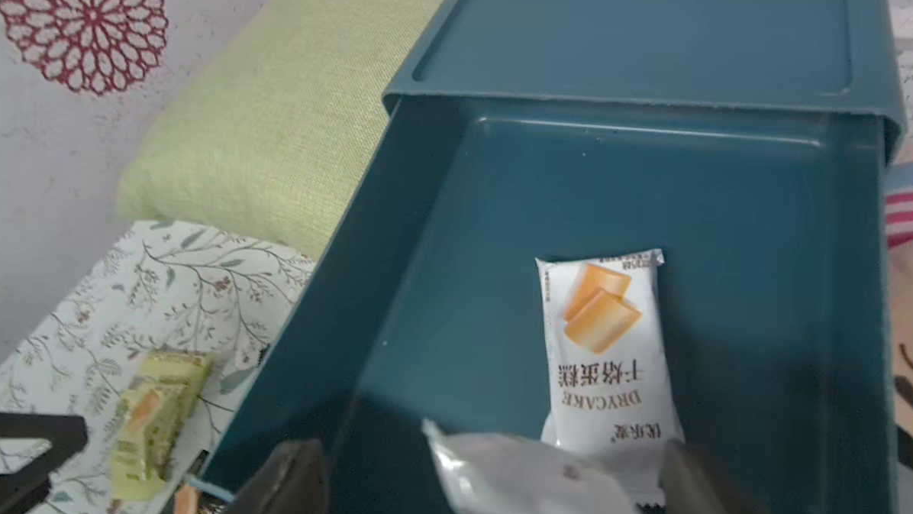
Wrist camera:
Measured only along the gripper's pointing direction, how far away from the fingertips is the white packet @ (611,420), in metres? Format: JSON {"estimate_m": 0.061}
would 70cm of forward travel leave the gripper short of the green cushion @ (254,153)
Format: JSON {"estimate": false}
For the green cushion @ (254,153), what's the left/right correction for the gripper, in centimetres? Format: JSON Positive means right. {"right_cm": -19.0}
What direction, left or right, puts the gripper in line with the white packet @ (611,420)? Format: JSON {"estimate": "right"}
